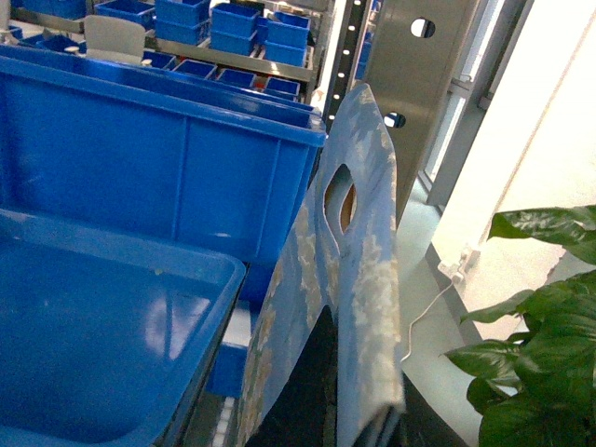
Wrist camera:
| point (180, 399) depth | 24 centimetres |
| farther item, point (495, 223) vs point (477, 253) | point (477, 253) |
| line length point (477, 253) to point (267, 131) | 147 centimetres |
| deeper of point (521, 304) and point (267, 131) | point (521, 304) |
| point (495, 433) depth from viewpoint | 91 centimetres |
